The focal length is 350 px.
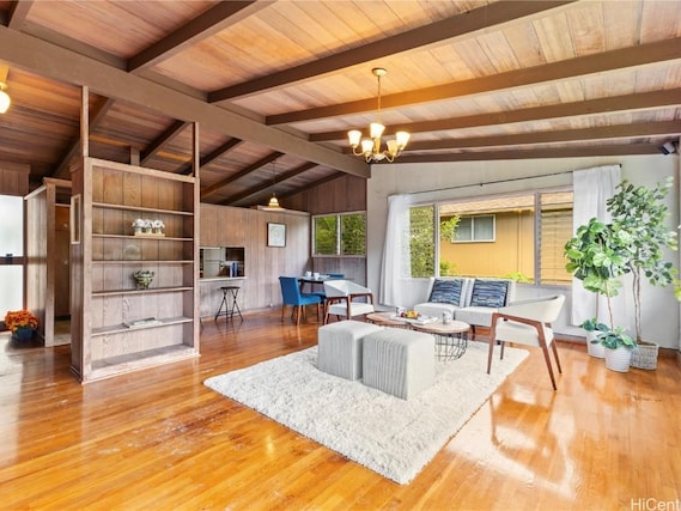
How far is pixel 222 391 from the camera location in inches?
121

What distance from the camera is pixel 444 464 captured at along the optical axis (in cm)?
203

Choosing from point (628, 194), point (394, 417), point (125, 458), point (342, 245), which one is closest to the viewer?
point (125, 458)

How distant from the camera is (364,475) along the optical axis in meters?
1.93

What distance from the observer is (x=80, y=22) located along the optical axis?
282 cm

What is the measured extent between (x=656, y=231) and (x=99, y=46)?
5.76 metres

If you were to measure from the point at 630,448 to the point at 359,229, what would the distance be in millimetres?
5705

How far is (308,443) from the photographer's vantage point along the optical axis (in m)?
2.26

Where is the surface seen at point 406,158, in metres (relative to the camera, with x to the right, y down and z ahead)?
(1.19, -1.74, 6.29)

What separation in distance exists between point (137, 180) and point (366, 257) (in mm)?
4291

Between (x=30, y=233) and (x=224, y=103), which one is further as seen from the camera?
(x=30, y=233)

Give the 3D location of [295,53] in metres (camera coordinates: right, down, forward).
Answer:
(-0.40, -1.77, 3.07)

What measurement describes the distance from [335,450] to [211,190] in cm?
622

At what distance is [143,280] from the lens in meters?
3.95

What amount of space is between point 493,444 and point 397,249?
446 centimetres

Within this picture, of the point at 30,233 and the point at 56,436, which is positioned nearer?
the point at 56,436

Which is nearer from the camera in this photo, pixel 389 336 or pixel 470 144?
pixel 389 336

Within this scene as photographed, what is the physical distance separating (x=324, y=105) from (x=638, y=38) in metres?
2.90

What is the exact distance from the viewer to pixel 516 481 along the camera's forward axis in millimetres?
1874

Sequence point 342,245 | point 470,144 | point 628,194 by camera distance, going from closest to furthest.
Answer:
point 628,194 → point 470,144 → point 342,245

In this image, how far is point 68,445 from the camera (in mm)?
2246

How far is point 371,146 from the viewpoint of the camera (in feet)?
11.7

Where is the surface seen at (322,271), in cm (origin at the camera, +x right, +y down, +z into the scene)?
(-41, 36, 802)
